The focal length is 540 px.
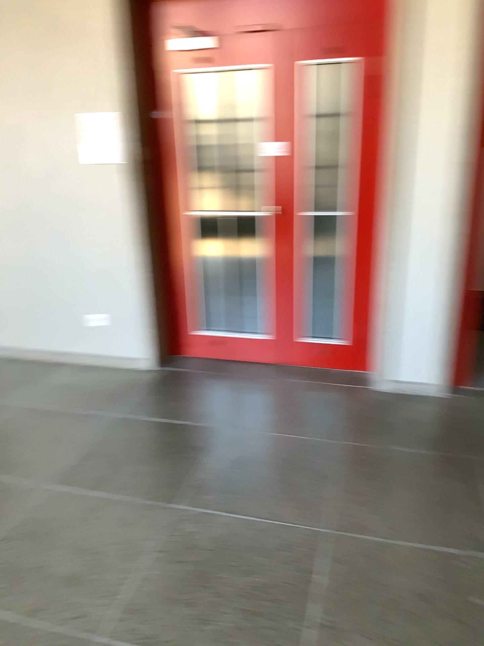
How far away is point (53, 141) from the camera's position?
3.47 m

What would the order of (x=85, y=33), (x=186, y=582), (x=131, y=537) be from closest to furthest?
(x=186, y=582), (x=131, y=537), (x=85, y=33)

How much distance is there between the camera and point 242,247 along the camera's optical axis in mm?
3621

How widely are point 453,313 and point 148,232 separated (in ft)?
6.64

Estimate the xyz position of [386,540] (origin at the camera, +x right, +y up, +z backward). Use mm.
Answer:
(578, -895, -2143)

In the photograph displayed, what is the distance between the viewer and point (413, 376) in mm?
3527

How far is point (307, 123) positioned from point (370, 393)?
1.70m

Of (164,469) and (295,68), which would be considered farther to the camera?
(295,68)

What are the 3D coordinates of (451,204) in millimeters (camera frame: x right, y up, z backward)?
(1195, 633, -3049)

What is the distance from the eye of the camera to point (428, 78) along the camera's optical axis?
115 inches

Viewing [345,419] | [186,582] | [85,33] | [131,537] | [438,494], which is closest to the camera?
[186,582]

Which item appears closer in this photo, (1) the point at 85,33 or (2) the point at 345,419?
(2) the point at 345,419

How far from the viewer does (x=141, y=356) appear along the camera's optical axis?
393 cm

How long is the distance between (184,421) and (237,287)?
109 cm

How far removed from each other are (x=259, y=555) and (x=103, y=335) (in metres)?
2.23

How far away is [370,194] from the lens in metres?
3.09

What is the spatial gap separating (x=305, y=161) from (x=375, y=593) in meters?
2.41

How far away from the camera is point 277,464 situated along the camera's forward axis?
105 inches

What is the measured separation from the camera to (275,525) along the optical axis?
2.25 meters

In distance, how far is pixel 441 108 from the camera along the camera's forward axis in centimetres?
297

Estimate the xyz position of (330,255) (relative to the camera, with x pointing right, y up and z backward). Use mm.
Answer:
(579, 396, -3480)

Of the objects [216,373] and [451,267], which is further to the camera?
[216,373]

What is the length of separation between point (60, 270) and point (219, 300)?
1.13 m
